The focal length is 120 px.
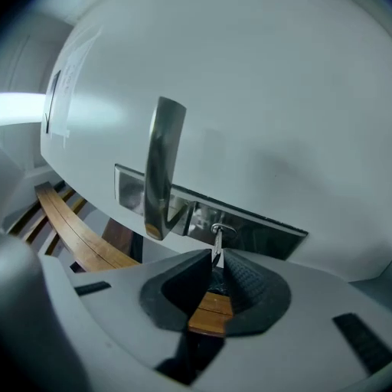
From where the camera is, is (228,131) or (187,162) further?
(187,162)

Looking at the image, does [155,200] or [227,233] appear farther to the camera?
[227,233]

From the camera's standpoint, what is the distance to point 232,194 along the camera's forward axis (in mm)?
140

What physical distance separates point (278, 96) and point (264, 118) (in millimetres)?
35

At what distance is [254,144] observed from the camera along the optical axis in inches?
4.41

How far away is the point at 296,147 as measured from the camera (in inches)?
3.81

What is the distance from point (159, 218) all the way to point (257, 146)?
0.430 feet

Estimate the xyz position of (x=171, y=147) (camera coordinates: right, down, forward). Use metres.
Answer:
(-0.021, -0.041, 0.095)

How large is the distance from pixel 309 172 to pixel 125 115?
27.1cm

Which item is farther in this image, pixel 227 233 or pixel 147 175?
pixel 227 233

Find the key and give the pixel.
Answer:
(216,249)

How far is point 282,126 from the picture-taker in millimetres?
95

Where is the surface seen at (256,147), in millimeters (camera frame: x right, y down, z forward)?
(66, -54, 113)

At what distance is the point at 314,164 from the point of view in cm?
9.4

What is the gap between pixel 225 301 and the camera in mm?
363

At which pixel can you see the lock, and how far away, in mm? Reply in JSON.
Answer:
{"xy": [222, 229], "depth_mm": 155}

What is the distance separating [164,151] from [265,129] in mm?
108

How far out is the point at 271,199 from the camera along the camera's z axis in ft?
0.414

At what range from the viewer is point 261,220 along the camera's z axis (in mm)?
138
